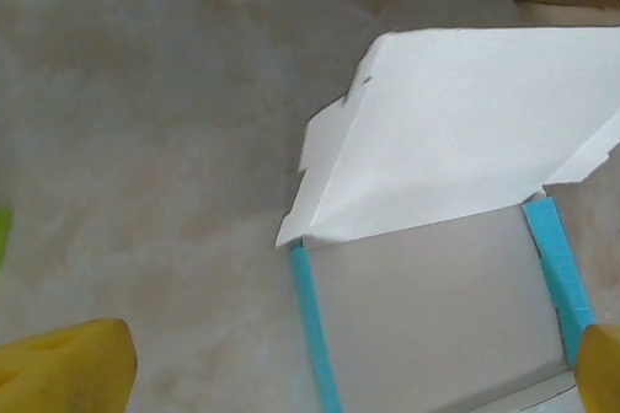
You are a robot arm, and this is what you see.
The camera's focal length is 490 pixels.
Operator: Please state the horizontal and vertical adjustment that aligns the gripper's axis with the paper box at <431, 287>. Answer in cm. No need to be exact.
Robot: Right: 5 cm, down: 15 cm
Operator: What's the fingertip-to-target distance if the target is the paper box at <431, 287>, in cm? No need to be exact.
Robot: About 25 cm
